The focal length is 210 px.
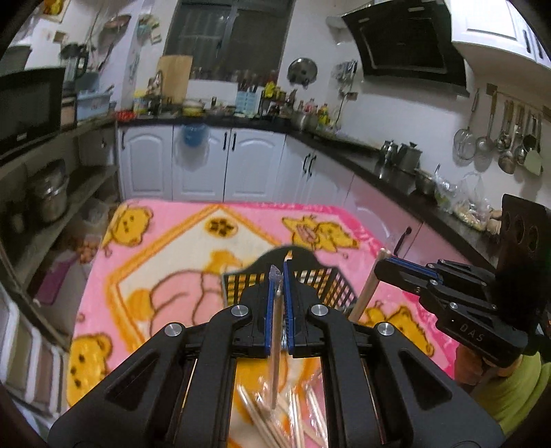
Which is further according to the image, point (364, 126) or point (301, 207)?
point (364, 126)

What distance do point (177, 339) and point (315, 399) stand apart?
0.940ft

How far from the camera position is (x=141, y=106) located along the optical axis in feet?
4.534

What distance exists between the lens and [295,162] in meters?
1.395

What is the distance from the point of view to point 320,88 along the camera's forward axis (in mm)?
1834

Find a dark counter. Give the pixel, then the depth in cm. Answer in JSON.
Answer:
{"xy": [344, 144], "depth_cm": 115.2}

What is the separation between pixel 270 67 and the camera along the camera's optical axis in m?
1.684

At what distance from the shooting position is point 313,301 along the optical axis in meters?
0.086

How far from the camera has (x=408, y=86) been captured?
39.29 inches

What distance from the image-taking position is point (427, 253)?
52.0 centimetres

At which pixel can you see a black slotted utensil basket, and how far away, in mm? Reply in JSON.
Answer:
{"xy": [330, 275], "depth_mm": 312}

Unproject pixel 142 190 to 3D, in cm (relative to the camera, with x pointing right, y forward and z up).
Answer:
(-101.6, 138.7, 22.1)

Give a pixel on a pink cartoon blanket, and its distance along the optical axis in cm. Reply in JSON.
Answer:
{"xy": [165, 248], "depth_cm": 43.6}

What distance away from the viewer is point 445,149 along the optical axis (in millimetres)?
840

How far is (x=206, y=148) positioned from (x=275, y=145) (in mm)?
508

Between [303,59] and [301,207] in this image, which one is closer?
[301,207]

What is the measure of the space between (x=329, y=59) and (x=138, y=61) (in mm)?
1869

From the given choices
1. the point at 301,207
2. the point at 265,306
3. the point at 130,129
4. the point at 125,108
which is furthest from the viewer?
the point at 125,108

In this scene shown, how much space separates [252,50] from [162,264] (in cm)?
209.8

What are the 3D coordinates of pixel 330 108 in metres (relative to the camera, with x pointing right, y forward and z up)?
(0.524, 1.778, 1.050)
